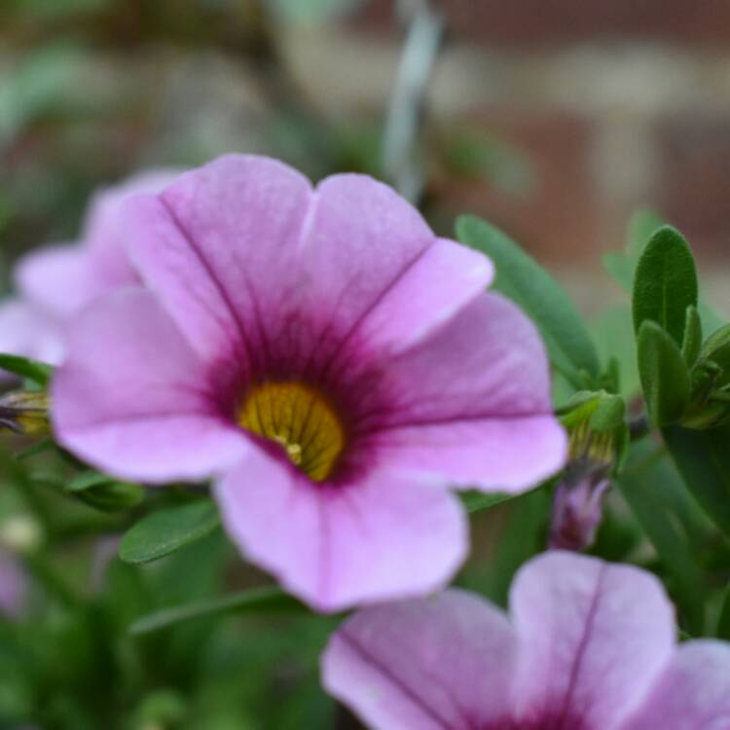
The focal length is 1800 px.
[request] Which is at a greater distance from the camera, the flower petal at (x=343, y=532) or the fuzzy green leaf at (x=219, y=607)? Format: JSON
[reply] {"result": "fuzzy green leaf"}
